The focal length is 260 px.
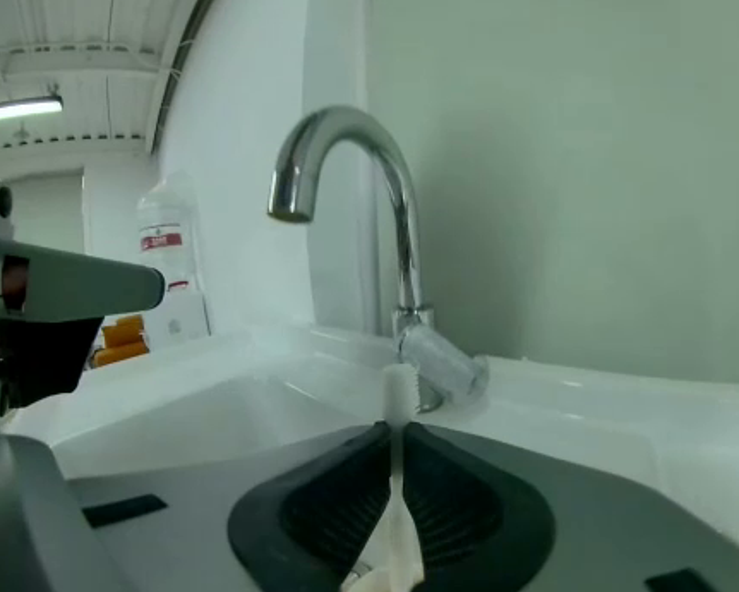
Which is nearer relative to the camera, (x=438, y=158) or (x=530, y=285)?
(x=530, y=285)

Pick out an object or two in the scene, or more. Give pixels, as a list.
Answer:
- white toothbrush [393, 517]

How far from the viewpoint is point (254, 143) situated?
54.4 cm

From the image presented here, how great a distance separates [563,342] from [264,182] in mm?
640

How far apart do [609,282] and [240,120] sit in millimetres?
885

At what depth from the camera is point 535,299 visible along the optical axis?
0.345m

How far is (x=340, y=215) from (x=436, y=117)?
0.834 feet

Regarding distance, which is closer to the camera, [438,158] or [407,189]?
[407,189]

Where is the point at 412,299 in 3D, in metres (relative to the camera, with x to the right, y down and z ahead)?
(0.040, 0.003, 0.237)

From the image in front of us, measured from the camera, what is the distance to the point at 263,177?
1.739 ft

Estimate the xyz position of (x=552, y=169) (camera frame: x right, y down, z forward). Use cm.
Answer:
(25.7, -18.2, 29.3)

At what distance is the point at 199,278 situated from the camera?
1.149 metres

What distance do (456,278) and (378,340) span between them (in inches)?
7.16

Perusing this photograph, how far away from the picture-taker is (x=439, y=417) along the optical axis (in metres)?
0.235

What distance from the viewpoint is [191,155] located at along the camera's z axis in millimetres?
1071

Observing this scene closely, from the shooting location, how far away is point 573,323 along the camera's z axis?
0.310 metres

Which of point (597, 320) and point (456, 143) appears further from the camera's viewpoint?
point (456, 143)

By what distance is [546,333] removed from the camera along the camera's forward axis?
341 millimetres
